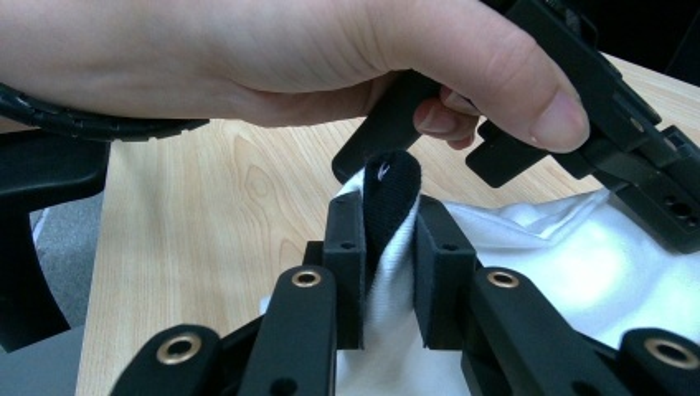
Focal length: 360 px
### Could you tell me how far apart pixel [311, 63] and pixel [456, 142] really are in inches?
2.9 inches.

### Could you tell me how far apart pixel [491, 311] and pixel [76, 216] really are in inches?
68.0 inches.

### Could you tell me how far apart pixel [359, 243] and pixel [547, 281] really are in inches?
2.6 inches.

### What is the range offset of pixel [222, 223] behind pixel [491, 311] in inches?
8.3 inches.

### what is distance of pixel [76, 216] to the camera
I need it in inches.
55.0 inches.

